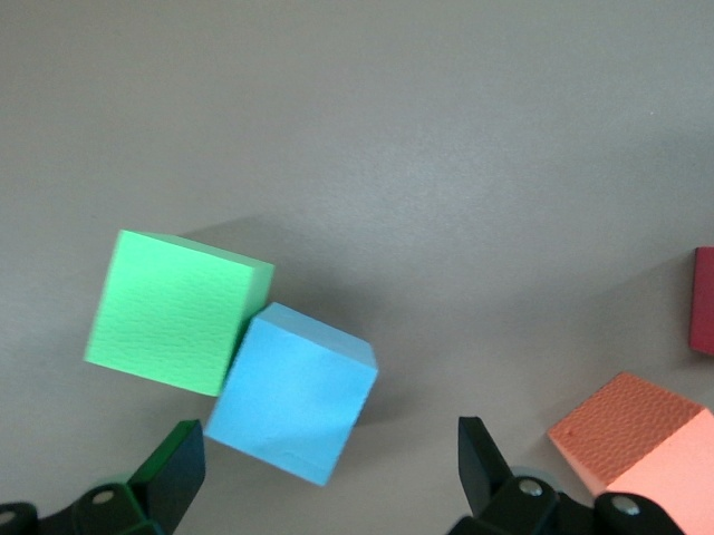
Operator: Report the depth value at point column 17, row 281. (Unit: mm) No need to be exact. Reply in plain English.
Robot: Maybe 241 mm.
Operator: Work out how far point column 624, row 86 is from the camera's viewpoint. (Unit: mm) No need to be exact. Reply in plain English.
Robot: 254 mm, roughly.
Operator: Where along the depth axis is point column 592, row 19, counting from the camera in mm? No need to be exact. Reply in plain English.
Robot: It's 252 mm away.
Operator: What is the depth value of point column 209, row 27 in mm? No need to be exact. Reply in plain English.
Robot: About 241 mm.
